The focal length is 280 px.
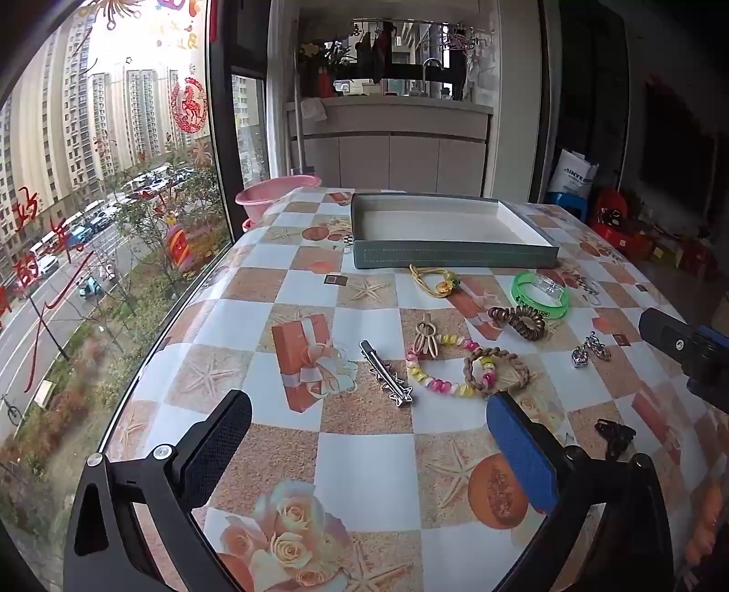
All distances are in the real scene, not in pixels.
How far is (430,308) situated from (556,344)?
0.443 ft

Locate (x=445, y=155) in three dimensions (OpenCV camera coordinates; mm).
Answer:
(453, -907, 1406)

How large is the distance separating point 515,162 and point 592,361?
1521mm

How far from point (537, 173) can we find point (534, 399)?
1666mm

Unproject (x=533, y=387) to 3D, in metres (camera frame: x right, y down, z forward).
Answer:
(0.134, 0.062, 0.194)

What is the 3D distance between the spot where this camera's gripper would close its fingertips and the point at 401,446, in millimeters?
66

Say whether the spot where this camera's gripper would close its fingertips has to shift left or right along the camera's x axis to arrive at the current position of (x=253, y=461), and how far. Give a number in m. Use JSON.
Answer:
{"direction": "left", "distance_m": 0.072}

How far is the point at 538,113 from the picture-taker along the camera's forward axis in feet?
3.451

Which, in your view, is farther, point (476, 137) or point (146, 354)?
point (476, 137)

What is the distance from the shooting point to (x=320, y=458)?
15.7 centimetres

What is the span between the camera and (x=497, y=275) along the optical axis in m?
0.324

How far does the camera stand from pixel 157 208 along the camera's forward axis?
695 millimetres

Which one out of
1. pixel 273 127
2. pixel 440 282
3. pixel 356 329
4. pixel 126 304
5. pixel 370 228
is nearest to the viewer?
pixel 356 329

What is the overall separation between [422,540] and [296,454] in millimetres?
93

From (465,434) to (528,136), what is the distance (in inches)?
65.79

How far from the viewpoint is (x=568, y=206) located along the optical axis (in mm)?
1404

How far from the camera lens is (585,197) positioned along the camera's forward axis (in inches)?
52.43

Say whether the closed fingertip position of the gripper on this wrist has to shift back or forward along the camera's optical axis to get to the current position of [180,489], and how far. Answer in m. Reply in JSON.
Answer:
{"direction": "back", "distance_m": 0.079}

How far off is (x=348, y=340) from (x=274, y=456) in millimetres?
117

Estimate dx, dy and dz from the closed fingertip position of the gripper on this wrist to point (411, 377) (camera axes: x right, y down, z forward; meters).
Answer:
(0.034, 0.015, 0.079)

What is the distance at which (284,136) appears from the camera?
53.00 inches

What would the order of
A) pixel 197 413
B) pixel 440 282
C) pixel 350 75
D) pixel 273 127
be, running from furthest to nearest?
pixel 350 75
pixel 273 127
pixel 440 282
pixel 197 413

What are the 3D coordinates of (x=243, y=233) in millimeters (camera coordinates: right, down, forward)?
(-613, -384, 1252)

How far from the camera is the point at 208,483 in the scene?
0.064 metres

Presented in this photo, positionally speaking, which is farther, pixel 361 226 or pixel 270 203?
pixel 270 203

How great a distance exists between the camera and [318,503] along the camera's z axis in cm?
13.3

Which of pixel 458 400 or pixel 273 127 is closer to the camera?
pixel 458 400
